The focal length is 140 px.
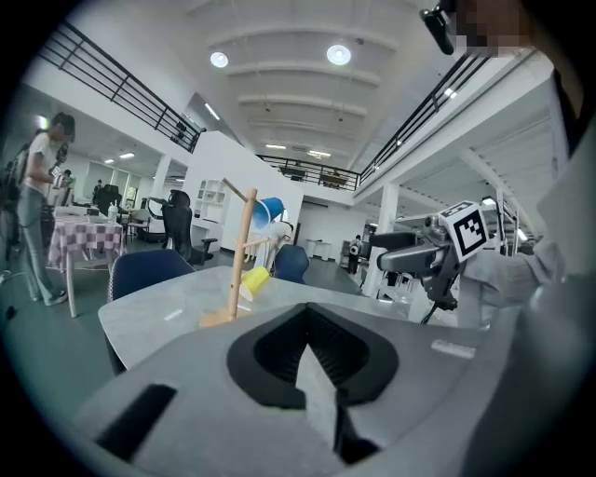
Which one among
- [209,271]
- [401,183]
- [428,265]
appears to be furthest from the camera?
[401,183]

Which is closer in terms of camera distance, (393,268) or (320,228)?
(393,268)

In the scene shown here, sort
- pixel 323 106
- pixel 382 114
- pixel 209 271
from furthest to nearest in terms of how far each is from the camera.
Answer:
1. pixel 323 106
2. pixel 382 114
3. pixel 209 271

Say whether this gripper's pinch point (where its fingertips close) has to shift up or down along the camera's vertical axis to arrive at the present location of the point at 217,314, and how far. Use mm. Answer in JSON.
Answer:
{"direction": "down", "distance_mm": 158}

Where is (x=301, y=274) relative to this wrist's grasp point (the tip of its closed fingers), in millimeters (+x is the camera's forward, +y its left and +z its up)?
(1636, 34, -440)

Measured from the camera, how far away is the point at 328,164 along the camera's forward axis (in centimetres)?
799.2

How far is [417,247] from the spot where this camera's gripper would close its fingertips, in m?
0.183

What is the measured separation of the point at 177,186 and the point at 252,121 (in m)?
4.810

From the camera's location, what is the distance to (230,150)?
355.6 centimetres

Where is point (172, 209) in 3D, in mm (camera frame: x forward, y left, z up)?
(1159, 1376, 278)

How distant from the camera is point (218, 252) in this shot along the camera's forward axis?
3428 millimetres

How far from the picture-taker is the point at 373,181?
322.6cm

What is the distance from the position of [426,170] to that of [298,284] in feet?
8.465

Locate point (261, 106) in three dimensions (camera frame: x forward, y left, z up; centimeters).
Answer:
(478.1, 185.5, 568.7)

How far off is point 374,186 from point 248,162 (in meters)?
3.472

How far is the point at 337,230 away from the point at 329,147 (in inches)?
189.95

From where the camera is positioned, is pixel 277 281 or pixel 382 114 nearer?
pixel 277 281

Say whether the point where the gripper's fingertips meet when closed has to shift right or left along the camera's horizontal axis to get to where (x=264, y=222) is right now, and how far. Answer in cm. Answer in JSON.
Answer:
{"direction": "left", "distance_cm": 10.1}

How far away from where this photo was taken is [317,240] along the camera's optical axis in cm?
574.1

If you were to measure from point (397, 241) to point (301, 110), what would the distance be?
6.951m

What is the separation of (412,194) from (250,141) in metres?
8.032

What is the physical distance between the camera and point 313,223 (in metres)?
5.756

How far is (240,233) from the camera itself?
28.1 cm

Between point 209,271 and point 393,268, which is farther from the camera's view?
point 209,271

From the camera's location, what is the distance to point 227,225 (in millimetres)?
3596

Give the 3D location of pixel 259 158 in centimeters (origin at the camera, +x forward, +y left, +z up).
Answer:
(358.5, 123.6, 216.1)

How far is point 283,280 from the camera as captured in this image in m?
0.719
